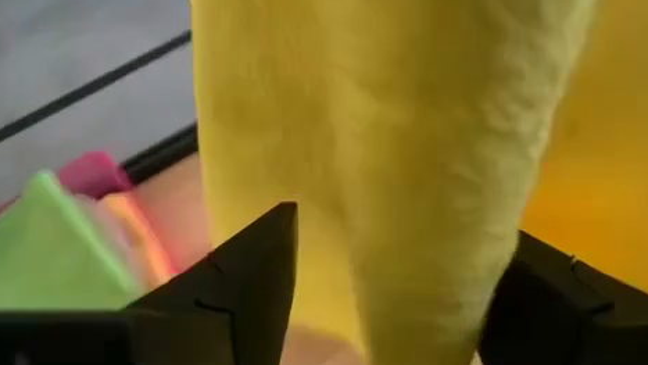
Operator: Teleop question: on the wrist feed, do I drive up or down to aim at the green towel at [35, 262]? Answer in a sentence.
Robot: Go down to aim at the green towel.
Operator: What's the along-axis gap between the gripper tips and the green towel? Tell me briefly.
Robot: 0.189m.
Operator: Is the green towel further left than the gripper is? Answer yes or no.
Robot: Yes.
